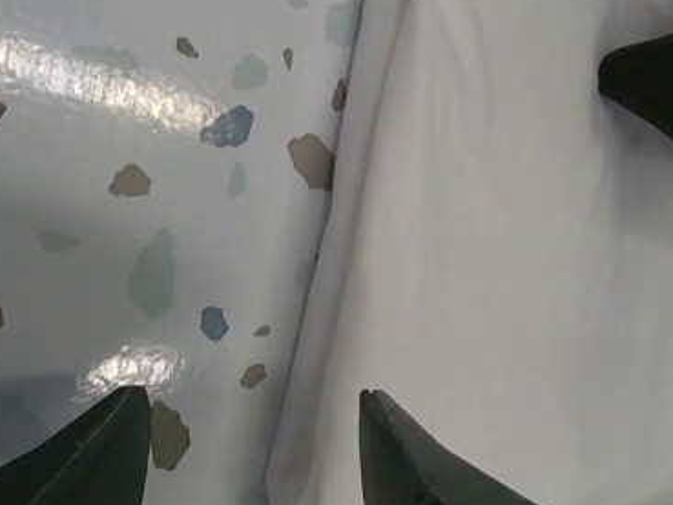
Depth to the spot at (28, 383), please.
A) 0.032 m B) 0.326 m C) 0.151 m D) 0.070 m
C) 0.151 m
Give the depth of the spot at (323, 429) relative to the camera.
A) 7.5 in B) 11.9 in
A) 7.5 in
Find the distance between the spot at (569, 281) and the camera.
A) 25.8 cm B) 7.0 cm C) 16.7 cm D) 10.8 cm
A) 25.8 cm
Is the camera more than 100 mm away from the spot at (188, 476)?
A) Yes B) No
A) Yes
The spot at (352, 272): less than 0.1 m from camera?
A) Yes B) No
B) No
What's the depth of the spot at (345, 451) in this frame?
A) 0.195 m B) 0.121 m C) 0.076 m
A) 0.195 m
